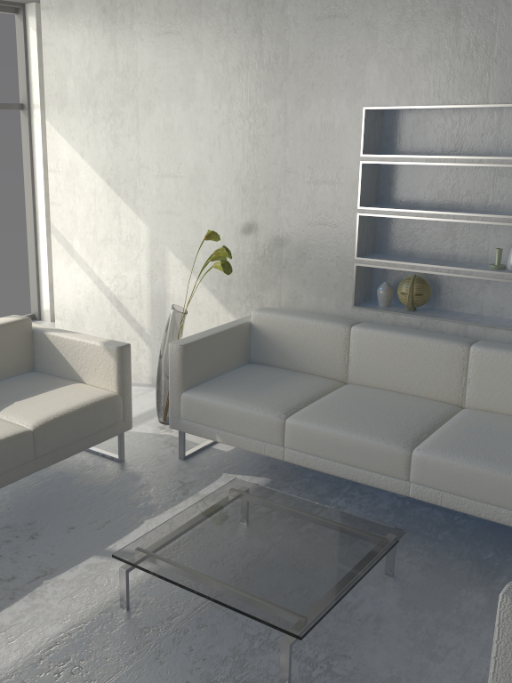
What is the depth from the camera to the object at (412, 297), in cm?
391.9
